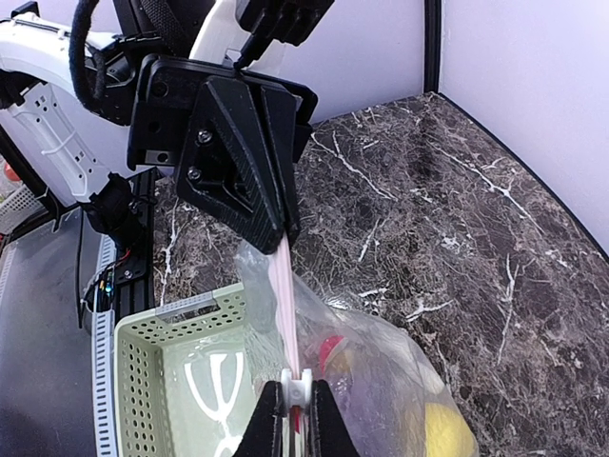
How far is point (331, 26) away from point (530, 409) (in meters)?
0.74

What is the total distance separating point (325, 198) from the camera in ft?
1.81

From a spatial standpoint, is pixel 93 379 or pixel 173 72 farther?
pixel 93 379

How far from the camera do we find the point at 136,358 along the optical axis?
369 millimetres

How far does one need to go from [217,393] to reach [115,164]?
1.918 ft

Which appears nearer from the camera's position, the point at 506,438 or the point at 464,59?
the point at 506,438

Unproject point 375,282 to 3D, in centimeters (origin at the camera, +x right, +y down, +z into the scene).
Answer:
(11.0, 7.3, 43.5)

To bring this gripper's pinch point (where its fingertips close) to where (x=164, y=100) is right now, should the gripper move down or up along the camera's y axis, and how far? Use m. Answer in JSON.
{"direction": "up", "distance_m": 0.111}

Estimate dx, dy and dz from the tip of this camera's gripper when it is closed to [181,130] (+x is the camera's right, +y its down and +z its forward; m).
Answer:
(-0.061, -0.104, 0.067)

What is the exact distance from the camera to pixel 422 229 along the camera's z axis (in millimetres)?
473

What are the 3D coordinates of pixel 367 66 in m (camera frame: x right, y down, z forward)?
(0.168, -0.378, 0.681)

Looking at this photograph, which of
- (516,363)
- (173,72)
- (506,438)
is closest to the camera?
(173,72)

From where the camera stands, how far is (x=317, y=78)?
67.3 cm

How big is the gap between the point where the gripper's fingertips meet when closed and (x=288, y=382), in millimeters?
8

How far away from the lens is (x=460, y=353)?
1.143 feet

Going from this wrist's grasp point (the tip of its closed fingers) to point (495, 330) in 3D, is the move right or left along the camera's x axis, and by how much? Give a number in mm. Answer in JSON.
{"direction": "right", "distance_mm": 258}

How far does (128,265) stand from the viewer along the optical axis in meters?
0.53

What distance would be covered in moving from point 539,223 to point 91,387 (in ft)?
2.49

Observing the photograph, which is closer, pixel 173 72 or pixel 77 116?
pixel 173 72

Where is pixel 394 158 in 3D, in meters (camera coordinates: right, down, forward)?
(0.186, -0.133, 0.584)

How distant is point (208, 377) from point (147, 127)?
0.34m

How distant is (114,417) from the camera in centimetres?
36.4

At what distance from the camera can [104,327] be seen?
460mm

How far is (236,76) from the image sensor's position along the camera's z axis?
14.3 centimetres

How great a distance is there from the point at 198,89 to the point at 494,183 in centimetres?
54.1

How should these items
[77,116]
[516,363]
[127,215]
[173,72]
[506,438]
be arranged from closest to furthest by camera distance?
1. [173,72]
2. [506,438]
3. [516,363]
4. [127,215]
5. [77,116]

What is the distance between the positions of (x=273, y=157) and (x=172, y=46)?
12.6cm
